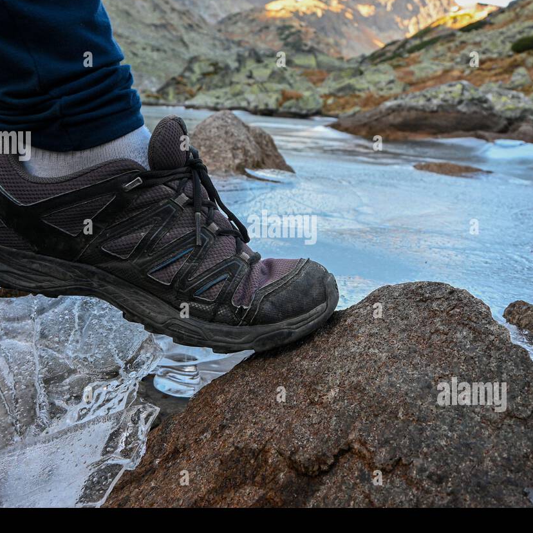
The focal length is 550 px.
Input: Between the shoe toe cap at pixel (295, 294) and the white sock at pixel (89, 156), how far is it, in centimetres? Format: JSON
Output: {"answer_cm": 18.3}
